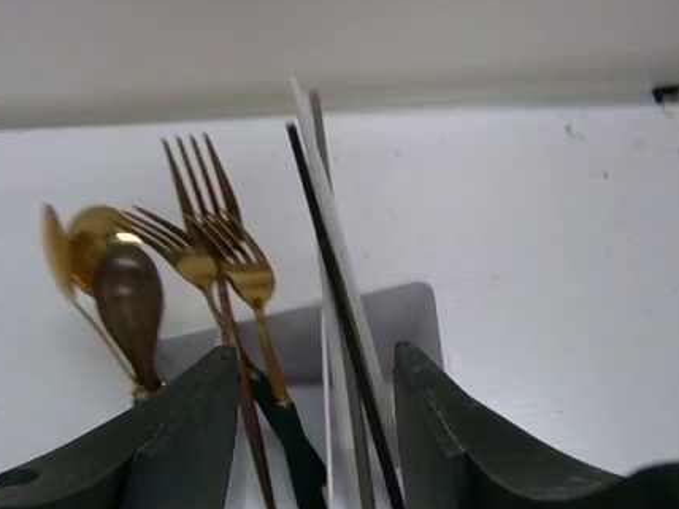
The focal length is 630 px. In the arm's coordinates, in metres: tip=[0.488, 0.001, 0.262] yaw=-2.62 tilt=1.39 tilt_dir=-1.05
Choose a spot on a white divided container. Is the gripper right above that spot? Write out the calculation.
White divided container: pixel (400, 311)
Spot straight below the gripper: (327, 467)
Gap right in the picture ≈ 0.033 m
Gap up in the picture ≈ 0.069 m
Picture right, in the arm's axes = (cos(yaw), sin(yaw)) = (cos(-2.62), sin(-2.62)) = (-0.867, -0.498)
Picture up, in the arm's axes = (-sin(yaw), cos(yaw)) = (0.498, -0.867)
Move = gap right × picture right + gap up × picture up = 0.033 × (-0.867, -0.498) + 0.069 × (0.498, -0.867) = (0.006, -0.076) m
Goal = tip + move = (0.488, 0.001) + (0.006, -0.076) = (0.494, -0.075) m
Length of the move = √(0.006² + (-0.076)²) = 0.076 m
Lined up (within 0.02 m)? 0.076 ≥ 0.02, so no
